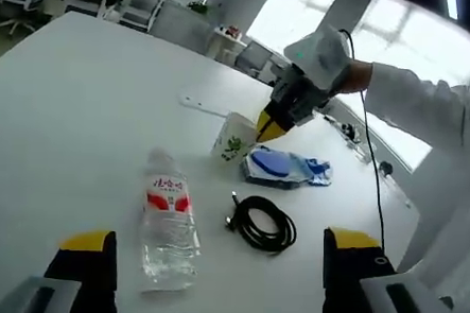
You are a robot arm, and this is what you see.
Measuring distance in pixels from the image's bottom edge, which of the paper cup or the small plastic bottle near 169,242 is farther?
A: the small plastic bottle
B: the paper cup
B
By the rule that equal-sized things look smaller with distance, which of two equal-sized objects at these positions would seem largest, the paper cup or the small plastic bottle near 169,242?
A: the small plastic bottle
B: the paper cup
A
To get the paper cup sharp after focusing on the small plastic bottle near 169,242, would the focus have to move farther out?
A: no
B: yes
B
